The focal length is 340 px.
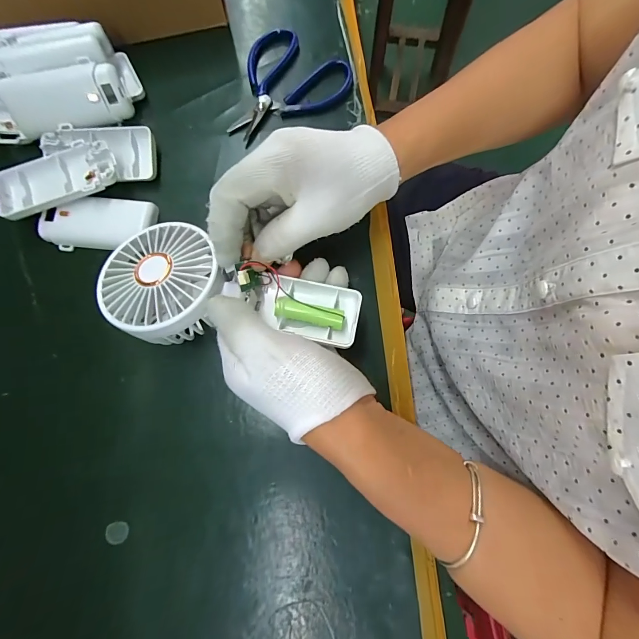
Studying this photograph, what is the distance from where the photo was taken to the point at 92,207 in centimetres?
28.4

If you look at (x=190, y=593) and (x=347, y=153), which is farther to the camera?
(x=190, y=593)

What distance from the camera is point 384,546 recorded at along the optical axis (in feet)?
0.802

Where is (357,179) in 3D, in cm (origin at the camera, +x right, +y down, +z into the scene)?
(2.5, -9.1, 21.8)

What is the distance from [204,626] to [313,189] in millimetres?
306

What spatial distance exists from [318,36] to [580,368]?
0.371 meters

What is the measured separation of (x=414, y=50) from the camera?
1.066 metres

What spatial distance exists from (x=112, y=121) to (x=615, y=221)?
38.5 cm

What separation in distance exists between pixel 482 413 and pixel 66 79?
17.49 inches

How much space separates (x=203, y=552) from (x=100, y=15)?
1.488ft

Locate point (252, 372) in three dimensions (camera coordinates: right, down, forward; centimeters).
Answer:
(-3.8, 3.0, 19.2)

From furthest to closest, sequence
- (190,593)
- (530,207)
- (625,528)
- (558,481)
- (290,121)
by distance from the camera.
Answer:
(290,121) > (530,207) > (190,593) > (558,481) > (625,528)

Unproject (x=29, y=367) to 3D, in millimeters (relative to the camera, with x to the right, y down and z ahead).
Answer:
(-238, 39, 277)

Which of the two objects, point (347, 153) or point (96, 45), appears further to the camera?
point (96, 45)

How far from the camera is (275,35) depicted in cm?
33.0

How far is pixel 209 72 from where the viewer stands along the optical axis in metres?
0.328

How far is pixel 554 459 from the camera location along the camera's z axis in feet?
0.721

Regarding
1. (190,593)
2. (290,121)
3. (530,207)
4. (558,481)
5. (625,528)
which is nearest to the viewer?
(625,528)

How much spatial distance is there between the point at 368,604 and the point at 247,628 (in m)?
0.085

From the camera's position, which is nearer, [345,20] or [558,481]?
[558,481]

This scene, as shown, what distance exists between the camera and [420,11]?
1.363m

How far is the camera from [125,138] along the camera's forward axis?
0.293 metres

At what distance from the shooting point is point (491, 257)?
12.16 inches
